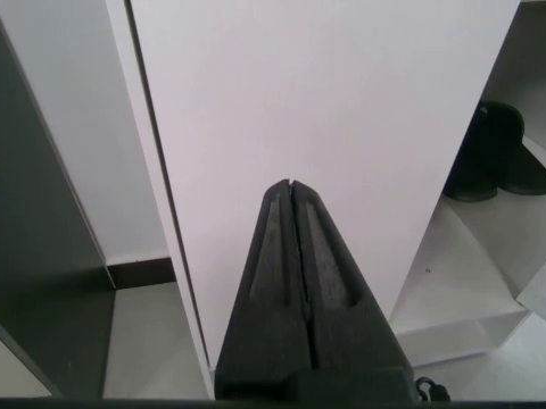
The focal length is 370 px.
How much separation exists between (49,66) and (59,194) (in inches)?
6.35

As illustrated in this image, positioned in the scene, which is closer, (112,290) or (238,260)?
(238,260)

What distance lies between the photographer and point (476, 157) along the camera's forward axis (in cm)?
42.3

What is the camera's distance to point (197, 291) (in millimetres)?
347

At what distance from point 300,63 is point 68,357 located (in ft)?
1.463

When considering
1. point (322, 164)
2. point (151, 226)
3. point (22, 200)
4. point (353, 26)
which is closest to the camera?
point (353, 26)

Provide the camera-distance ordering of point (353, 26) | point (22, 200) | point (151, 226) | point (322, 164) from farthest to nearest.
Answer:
point (151, 226) > point (22, 200) > point (322, 164) > point (353, 26)

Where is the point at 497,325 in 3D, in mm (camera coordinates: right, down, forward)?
(334, 180, 557)

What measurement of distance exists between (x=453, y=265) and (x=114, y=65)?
543mm

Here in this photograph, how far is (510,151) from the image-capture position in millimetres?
429

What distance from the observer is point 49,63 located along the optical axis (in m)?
0.419

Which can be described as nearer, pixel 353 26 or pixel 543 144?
pixel 353 26

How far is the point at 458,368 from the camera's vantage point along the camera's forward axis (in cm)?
58.6

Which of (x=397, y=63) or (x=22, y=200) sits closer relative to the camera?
(x=397, y=63)

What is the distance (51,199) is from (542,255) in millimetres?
620

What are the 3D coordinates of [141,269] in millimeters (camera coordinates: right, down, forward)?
(-236, 117, 657)

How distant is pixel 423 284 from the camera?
1.775ft

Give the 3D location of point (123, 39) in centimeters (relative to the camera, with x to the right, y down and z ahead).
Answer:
(-7.8, -8.6, 19.1)

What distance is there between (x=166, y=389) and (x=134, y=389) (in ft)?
0.159

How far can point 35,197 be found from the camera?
0.414m

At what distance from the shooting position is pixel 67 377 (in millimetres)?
437

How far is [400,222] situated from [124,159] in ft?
1.247

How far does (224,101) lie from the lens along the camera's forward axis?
22.7 cm
